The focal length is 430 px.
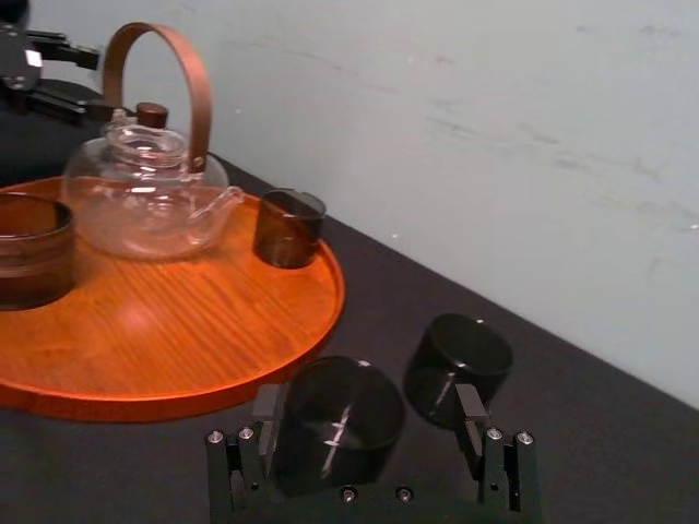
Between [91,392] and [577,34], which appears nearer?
[91,392]

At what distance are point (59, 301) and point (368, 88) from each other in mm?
394

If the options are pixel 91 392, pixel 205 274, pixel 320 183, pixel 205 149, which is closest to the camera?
pixel 91 392

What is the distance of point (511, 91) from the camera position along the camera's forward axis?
43.6 centimetres

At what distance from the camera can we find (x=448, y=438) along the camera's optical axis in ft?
0.99

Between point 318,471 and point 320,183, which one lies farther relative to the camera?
point 320,183

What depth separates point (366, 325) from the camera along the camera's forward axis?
0.39m

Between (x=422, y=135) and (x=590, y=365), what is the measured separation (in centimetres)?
30.5

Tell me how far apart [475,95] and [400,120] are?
0.09m

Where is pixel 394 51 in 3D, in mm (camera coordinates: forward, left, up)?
(486, -49, 247)

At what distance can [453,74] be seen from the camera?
0.46m

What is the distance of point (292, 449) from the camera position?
0.22 m

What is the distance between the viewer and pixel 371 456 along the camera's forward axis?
215mm

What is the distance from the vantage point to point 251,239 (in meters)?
0.46

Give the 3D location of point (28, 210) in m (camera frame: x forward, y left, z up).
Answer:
(0.314, 0.238, 0.043)

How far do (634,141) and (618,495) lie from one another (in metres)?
0.30

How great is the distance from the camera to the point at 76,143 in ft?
1.87

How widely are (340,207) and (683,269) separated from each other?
389mm

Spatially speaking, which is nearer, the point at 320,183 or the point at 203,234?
the point at 203,234

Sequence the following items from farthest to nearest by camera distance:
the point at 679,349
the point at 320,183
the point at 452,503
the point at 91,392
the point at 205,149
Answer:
the point at 320,183, the point at 679,349, the point at 205,149, the point at 91,392, the point at 452,503

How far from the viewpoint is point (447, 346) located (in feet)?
1.13

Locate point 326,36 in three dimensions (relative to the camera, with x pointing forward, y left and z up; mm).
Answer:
(526, 32, 286)

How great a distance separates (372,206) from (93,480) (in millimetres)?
425
